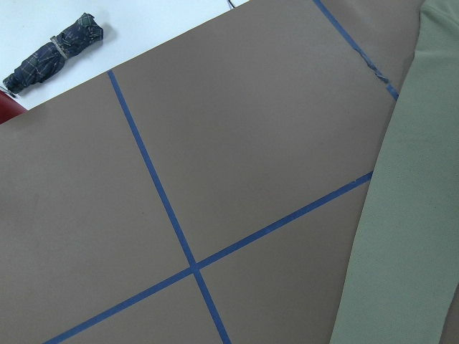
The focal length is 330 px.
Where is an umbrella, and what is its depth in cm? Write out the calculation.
Pixel: (46, 61)
Endpoints: (8, 88), (96, 23)
Size in the image = √((96 − 8)² + (88 − 23)²) = 109 px
Actual size ≈ 24.3 cm
Distance = focal length × actual size ÷ size in the image = 330 × 24.3 ÷ 109 = 73.6 cm
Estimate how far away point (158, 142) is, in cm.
55.7
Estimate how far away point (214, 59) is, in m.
0.60
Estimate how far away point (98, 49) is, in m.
0.77
